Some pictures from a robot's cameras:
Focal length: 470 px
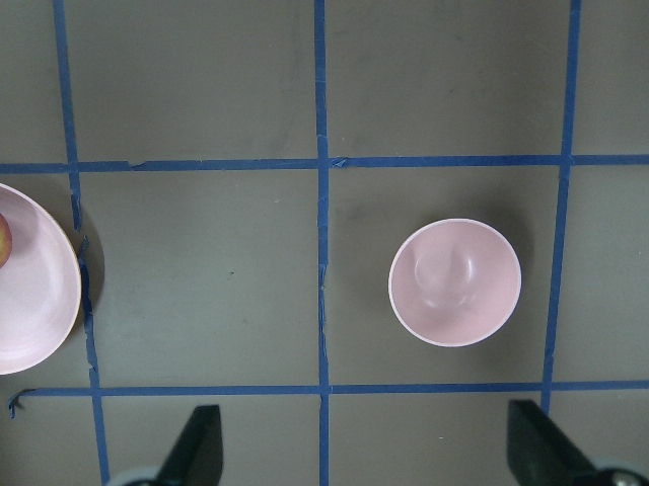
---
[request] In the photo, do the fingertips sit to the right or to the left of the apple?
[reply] Right
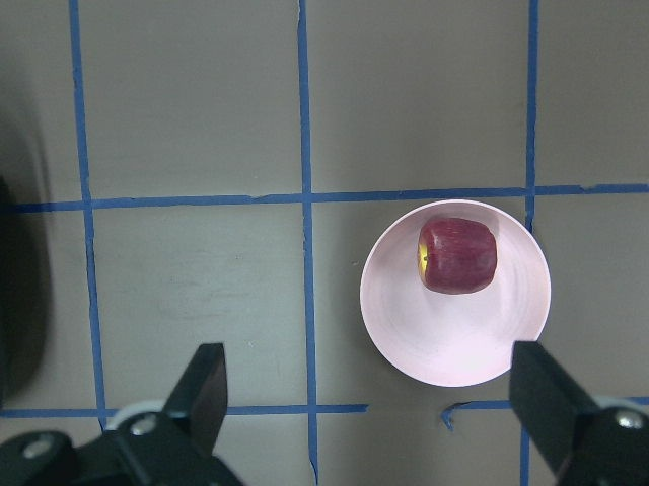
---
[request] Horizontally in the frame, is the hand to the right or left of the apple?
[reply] Left
